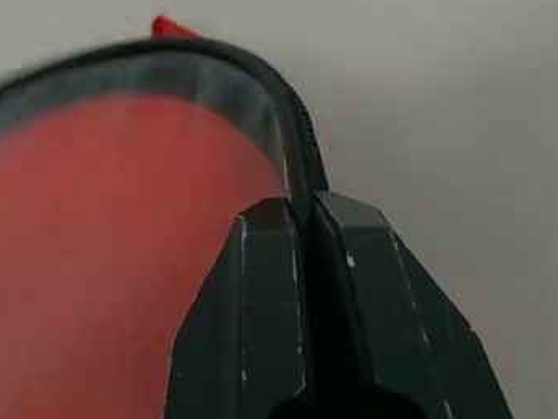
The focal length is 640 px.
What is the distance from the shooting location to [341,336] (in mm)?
72

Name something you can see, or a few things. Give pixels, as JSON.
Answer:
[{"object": "table tennis paddle", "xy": [18, 276]}]

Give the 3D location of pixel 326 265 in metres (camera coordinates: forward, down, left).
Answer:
(0.080, 0.007, -0.006)

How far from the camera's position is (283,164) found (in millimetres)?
104

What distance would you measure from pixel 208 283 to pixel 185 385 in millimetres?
14

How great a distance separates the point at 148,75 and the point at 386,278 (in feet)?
0.321

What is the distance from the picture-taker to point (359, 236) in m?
0.079

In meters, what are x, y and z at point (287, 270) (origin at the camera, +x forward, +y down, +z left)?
(0.074, 0.007, -0.001)

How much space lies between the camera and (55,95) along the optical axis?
0.165 metres

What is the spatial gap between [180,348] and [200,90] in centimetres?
8.5

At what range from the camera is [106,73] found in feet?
0.524

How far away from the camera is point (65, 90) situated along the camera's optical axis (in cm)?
16.3

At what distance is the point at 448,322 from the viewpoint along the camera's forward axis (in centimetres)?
7.1

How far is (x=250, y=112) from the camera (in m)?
0.129
